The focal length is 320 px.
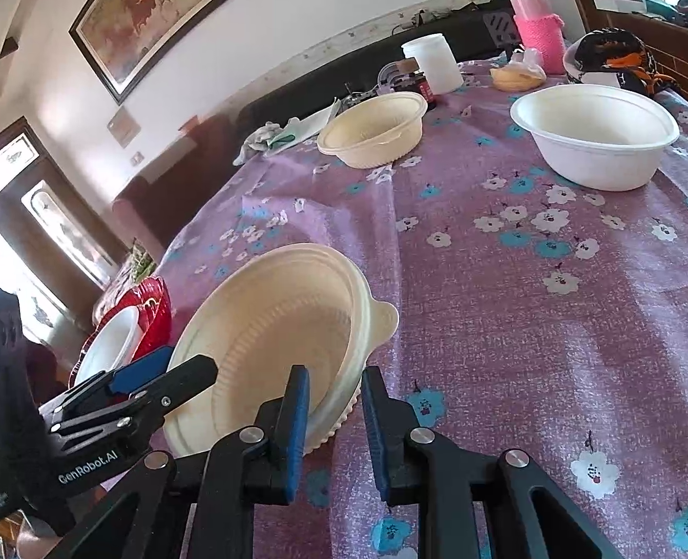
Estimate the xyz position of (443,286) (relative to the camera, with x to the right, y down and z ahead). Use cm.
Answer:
(6.4, 0.4, 19.4)

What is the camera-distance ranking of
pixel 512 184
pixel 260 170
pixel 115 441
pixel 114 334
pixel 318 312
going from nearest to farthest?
1. pixel 115 441
2. pixel 318 312
3. pixel 512 184
4. pixel 114 334
5. pixel 260 170

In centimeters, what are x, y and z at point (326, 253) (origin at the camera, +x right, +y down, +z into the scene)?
(-1.0, -1.4, 17.3)

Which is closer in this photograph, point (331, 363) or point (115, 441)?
point (115, 441)

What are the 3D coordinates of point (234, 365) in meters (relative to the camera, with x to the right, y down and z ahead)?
(-0.075, 0.059, 0.201)

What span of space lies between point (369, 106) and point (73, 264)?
3380 mm

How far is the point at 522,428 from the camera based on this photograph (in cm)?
11.1

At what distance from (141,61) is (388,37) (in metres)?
1.72

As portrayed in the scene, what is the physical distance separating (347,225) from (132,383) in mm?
217

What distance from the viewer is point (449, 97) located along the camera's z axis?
16.69 inches

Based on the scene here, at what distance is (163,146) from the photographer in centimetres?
206.3

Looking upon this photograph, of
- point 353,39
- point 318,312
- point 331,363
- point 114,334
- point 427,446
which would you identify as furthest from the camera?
point 353,39

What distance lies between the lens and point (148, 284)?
341 millimetres

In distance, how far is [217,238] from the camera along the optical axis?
0.45 metres

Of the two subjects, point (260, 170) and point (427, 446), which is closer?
point (427, 446)

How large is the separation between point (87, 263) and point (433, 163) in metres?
3.51

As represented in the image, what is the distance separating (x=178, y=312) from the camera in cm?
34.6

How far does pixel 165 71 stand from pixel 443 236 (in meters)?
2.38

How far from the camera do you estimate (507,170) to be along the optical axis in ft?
0.79

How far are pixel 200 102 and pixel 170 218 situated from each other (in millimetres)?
1011

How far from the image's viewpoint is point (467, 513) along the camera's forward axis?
48 mm

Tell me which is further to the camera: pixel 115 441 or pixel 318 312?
pixel 318 312

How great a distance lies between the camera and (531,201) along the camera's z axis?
204mm
